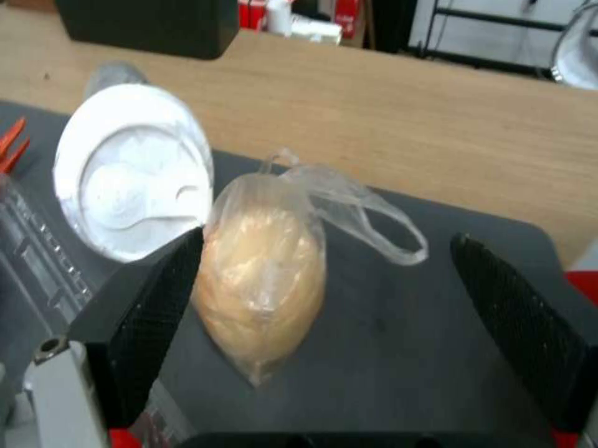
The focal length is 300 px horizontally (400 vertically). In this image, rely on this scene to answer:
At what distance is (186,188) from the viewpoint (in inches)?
7.59

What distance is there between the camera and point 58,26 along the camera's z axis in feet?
1.50

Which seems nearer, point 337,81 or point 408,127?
point 408,127

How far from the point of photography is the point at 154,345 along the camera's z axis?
84mm

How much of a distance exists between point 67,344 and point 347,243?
0.19m

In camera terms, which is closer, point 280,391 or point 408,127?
point 280,391

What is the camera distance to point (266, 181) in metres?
0.18

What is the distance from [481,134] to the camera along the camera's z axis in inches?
13.40

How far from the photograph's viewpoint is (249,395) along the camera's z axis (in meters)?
0.17

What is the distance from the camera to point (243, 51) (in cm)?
43.7

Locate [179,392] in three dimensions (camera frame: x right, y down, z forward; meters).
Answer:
(-0.067, 0.070, 0.167)

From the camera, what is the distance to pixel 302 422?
6.40 inches

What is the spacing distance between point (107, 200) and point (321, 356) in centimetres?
14.3

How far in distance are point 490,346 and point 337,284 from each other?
102 mm

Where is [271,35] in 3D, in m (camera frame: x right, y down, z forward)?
(-0.045, -0.225, 0.476)

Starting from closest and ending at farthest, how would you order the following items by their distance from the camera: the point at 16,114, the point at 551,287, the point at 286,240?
the point at 551,287
the point at 286,240
the point at 16,114

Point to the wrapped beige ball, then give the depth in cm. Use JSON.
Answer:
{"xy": [261, 292], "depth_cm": 15.3}

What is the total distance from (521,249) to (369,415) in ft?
0.55
